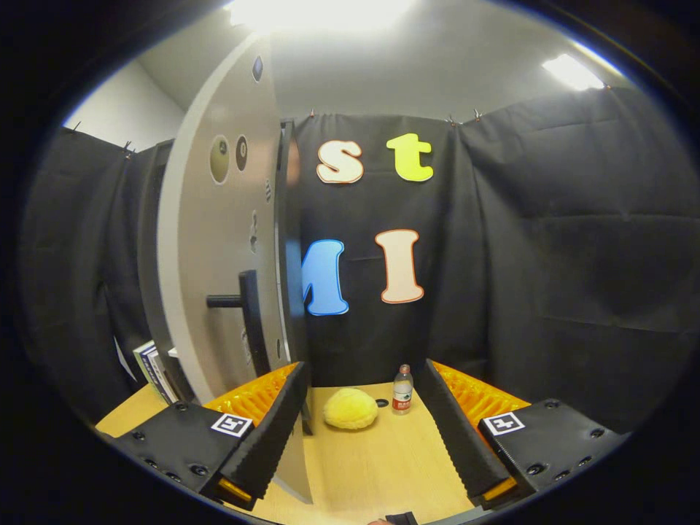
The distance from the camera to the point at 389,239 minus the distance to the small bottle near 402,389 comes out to 0.29m.
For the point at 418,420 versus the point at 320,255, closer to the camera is the point at 418,420.
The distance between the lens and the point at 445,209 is 0.87m.
